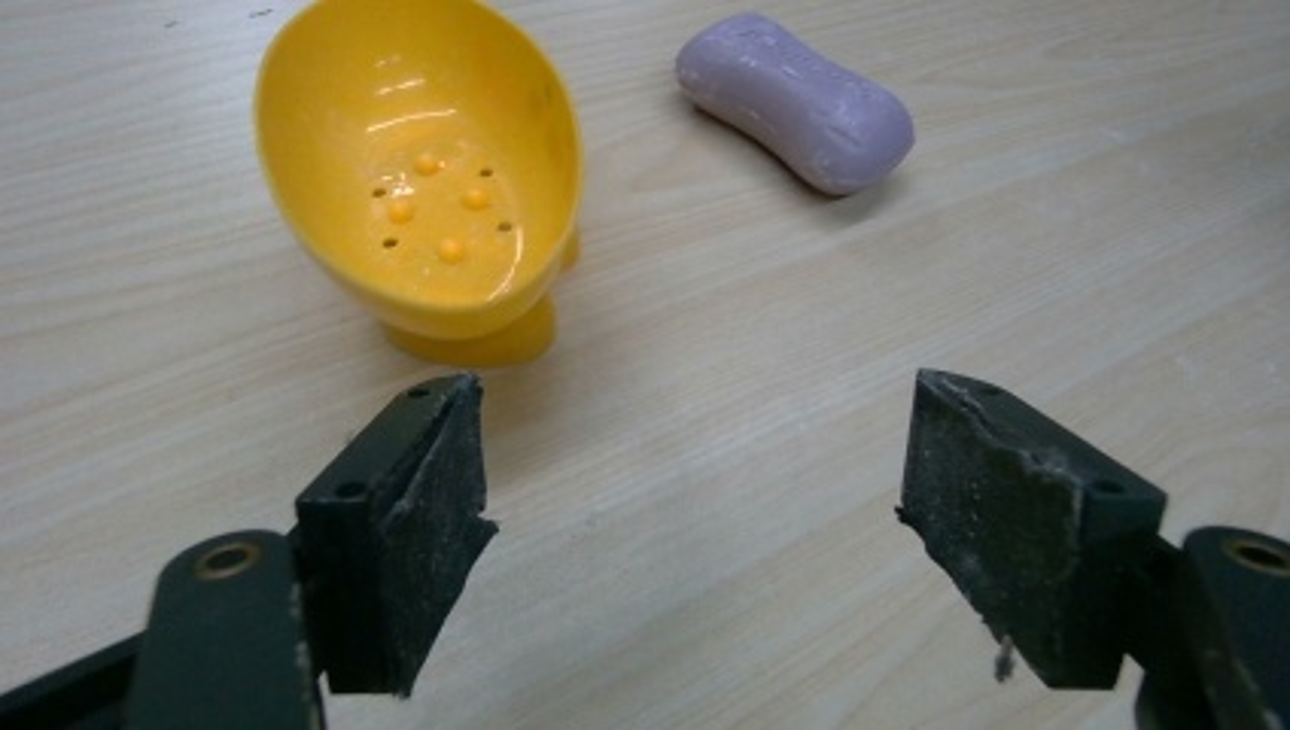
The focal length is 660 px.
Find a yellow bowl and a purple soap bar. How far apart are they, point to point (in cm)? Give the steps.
Yellow bowl: at (418, 123), depth: about 20.1 cm
Purple soap bar: at (804, 104), depth: about 23.2 cm
Difference across the image: about 12.7 cm
Depth difference = 23.2 - 20.1 = 3.1 cm
Straight-line distance = sqrt(difference across the image^2 + depth difference^2) = sqrt(12.7^2 + 3.1^2) = 13.1 cm
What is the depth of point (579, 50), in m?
0.28
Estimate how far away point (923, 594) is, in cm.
16.8
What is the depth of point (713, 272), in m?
0.22
